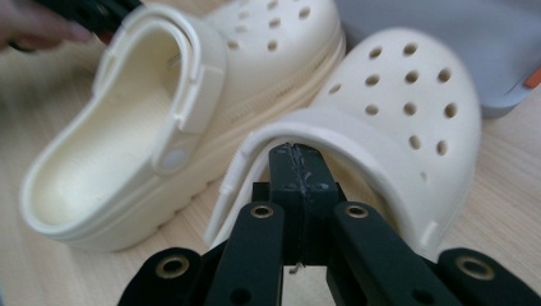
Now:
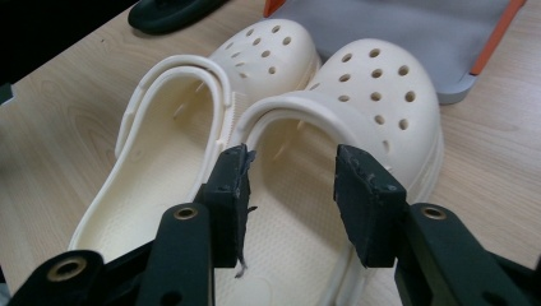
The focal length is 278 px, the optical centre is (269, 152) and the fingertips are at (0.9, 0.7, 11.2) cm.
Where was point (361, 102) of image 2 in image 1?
[393, 116]
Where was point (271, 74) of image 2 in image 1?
[269, 51]
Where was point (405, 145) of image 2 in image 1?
[442, 176]
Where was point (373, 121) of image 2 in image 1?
[407, 145]
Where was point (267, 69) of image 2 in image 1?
[267, 43]
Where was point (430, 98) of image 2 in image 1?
[473, 115]
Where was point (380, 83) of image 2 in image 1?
[416, 91]
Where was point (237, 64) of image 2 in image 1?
[237, 28]
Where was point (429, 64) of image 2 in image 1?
[476, 67]
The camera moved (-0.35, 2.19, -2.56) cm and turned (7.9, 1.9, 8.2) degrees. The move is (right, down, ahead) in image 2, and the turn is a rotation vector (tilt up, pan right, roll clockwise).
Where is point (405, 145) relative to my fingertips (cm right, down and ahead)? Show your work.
Same point in image 1: (442, 176)
Lens distortion: small
Corrected for the turn = (442, 176) rotated by (-7.9, -1.9, -8.2) degrees = (436, 190)
Shift in y = 190 − 145 = 45 px
Pixels from centre = 190 − 152 = 38 px
Depth = (focal length × move down − pixels from centre × move ahead) / shift = (278 × 2.19 − 38 × (-2.56)) / 45 = (608.82 − (-97.28)) / 45 = 706.1 / 45 = 15.7 cm
Right of the camera = (x − centre x) × depth / focal length = (405 − 269) × 15.7 / 278 = 7.7 cm
Down from the camera = (y − centre y) × depth / focal length = (145 − 152) × 15.7 / 278 = -0.4 cm
From the fingertips = (right, down, depth) − fingertips = (7.7, -0.4, 15.7) − (0.9, 0.7, 11.2) = (6.8, -1.1, 4.5) cm
Would closing now pinch that exact spot? no
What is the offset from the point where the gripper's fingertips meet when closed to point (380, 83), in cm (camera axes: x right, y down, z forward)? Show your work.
Same point in image 1: (416, 91)
Lens distortion: small
Corrected for the turn = (416, 91) rotated by (-7.9, -1.9, -8.2) degrees = (394, 112)
Shift in y = 112 − 83 = 29 px
Pixels from centre = 112 − 152 = -40 px
Depth = (focal length × move down − pixels from centre × move ahead) / shift = (278 × 2.19 − (-40) × (-2.56)) / 29 = (608.82 − 102.4) / 29 = 506.42 / 29 = 17.5 cm
Right of the camera = (x − centre x) × depth / focal length = (380 − 269) × 17.5 / 278 = 7.0 cm
Down from the camera = (y − centre y) × depth / focal length = (83 − 152) × 17.5 / 278 = -4.3 cm
From the fingertips = (right, down, depth) − fingertips = (7.0, -4.3, 17.5) − (0.9, 0.7, 11.2) = (6.1, -5.0, 6.3) cm
Would closing now pinch that exact spot? no
